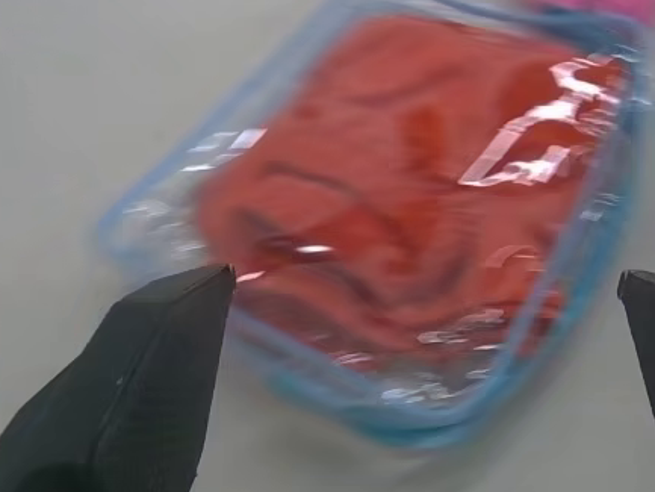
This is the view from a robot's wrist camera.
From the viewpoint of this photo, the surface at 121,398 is 0.063m away.
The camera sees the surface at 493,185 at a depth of 0.253m.
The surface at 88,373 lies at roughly 0.066m from the camera.
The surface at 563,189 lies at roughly 0.245m from the camera.
